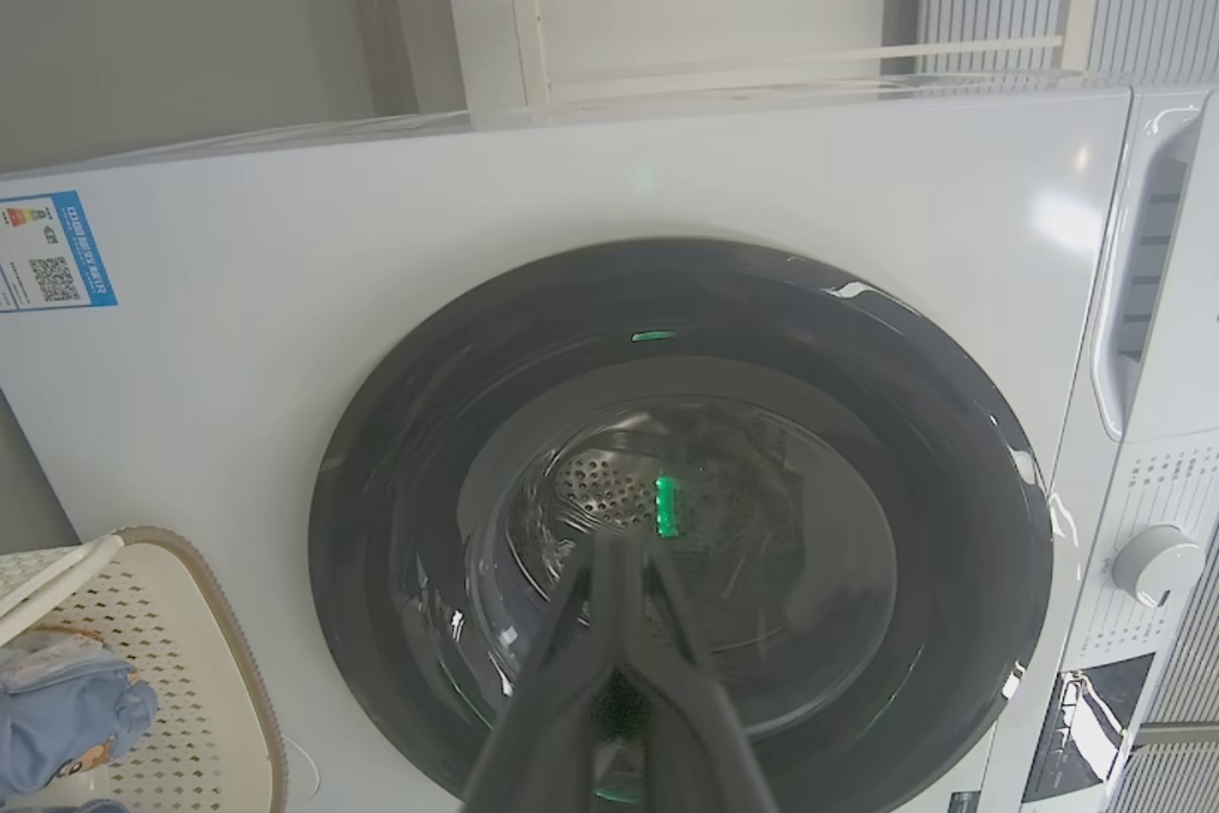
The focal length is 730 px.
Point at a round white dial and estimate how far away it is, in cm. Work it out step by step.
Pixel: (1157, 562)
Endpoints: (1133, 597), (1184, 534)
Size in pixels = sqrt((1184 - 1133)^2 + (597 - 534)^2) = 81 px
Physical size: about 5.3 cm
Depth = focal length * physical size / size in pixels = 730 * 5.3 / 81 = 47.8 cm
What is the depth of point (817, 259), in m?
0.42
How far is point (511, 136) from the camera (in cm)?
39.3
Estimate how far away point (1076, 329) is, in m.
0.44
